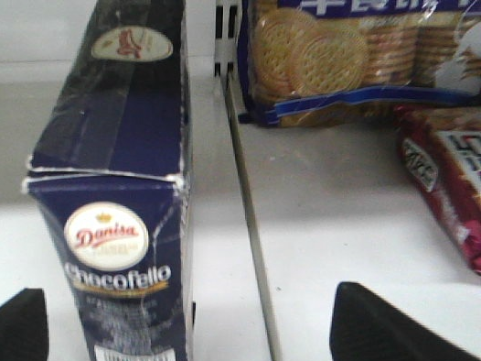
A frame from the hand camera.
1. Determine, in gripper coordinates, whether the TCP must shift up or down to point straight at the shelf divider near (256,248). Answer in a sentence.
The gripper should go down.
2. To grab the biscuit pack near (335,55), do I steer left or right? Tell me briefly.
Confirmed: right.
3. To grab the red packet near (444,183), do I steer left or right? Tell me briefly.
Confirmed: right.
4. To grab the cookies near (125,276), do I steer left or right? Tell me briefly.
Confirmed: left.
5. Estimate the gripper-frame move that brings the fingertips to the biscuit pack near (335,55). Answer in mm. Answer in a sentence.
Go 99 millimetres right, 56 millimetres up and 217 millimetres forward.
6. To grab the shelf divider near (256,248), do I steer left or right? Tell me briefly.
Confirmed: right.
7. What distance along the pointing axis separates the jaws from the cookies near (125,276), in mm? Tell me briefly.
24 millimetres more.
